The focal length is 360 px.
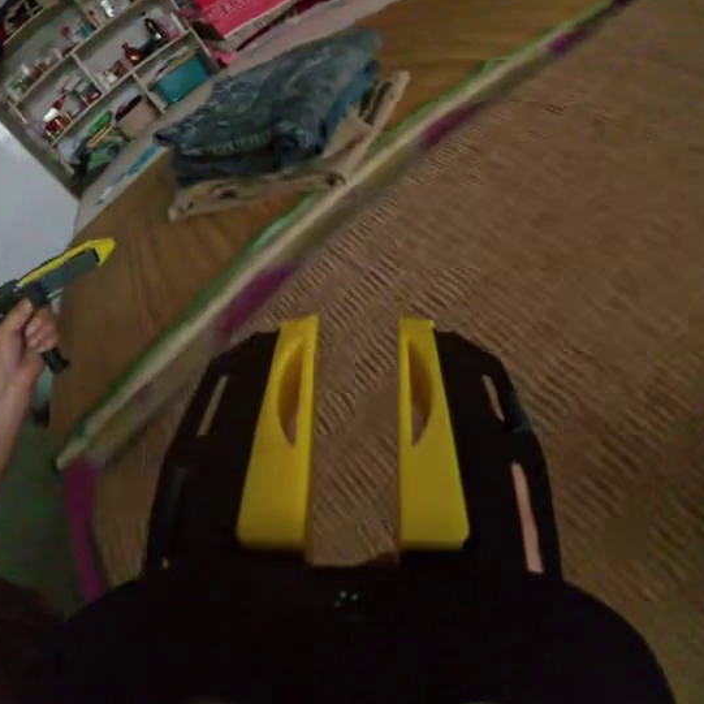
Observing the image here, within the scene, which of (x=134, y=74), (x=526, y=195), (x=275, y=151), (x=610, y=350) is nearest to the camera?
(x=610, y=350)

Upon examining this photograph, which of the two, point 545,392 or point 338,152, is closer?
point 545,392

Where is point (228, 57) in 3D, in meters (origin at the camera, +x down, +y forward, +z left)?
(-2.184, 2.121, 0.955)

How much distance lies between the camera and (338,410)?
1.053ft

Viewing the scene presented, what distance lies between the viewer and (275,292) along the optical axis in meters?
0.443

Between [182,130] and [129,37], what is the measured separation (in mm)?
2811

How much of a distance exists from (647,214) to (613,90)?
28.4cm

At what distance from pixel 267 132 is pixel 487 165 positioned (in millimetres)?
333

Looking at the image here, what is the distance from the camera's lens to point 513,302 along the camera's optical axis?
30.0 centimetres

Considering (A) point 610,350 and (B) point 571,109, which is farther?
(B) point 571,109

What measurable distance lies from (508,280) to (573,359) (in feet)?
0.319

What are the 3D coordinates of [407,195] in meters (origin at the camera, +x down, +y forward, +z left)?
(-0.193, 0.427, -0.070)

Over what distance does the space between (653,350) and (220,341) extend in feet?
1.478

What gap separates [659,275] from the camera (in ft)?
0.806

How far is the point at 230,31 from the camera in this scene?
1947 millimetres

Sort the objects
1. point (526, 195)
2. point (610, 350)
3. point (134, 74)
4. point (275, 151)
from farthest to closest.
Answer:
point (134, 74)
point (275, 151)
point (526, 195)
point (610, 350)

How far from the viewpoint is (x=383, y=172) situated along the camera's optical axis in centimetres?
47.5

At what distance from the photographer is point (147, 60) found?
6.750 ft

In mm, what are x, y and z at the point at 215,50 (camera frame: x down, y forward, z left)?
(-2317, 2141, 1093)

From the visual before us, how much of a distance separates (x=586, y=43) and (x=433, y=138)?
43.0cm

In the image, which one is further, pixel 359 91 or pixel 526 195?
pixel 359 91

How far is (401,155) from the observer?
479mm

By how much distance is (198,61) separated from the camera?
226.2cm
